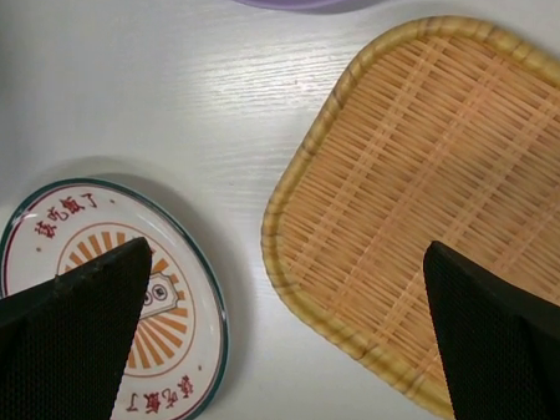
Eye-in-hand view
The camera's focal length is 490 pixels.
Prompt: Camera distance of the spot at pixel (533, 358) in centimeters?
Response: About 7.7 centimeters.

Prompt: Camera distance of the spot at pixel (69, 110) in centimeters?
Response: About 35.3 centimeters.

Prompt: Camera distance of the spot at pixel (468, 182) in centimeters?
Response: About 26.3 centimeters.

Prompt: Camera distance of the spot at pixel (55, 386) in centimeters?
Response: About 9.7 centimeters.

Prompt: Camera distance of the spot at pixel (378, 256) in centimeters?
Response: About 29.1 centimeters.

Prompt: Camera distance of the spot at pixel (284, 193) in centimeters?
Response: About 28.9 centimeters.

